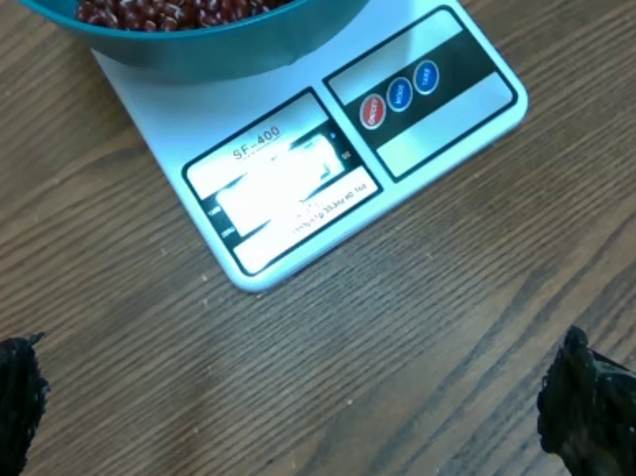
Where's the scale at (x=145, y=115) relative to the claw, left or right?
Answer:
left
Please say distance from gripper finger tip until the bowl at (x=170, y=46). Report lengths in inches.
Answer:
4.1
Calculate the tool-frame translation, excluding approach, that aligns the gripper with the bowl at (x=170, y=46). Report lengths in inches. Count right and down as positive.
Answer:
[-1.5, -1.5]
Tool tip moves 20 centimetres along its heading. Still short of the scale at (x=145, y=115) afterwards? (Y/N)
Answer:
N
